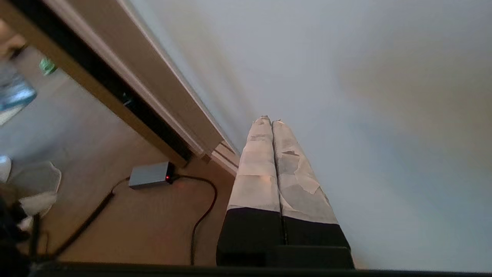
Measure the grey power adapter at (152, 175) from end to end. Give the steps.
Real size ≈ 22.1 cm
Opposite edges: (129, 179), (173, 172)
Size in the image = √((173 − 129)² + (179 − 172)²) = 45 px
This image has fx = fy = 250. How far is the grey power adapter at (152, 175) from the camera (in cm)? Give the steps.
Distance = focal length × real size ÷ size in the image = 250 × 22.1 ÷ 45 = 122.8 cm
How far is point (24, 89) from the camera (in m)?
2.306
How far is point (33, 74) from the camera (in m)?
2.451
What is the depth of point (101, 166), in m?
1.408
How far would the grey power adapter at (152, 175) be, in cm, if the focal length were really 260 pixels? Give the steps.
Distance = focal length × real size ÷ size in the image = 260 × 22.1 ÷ 45 = 127.7 cm
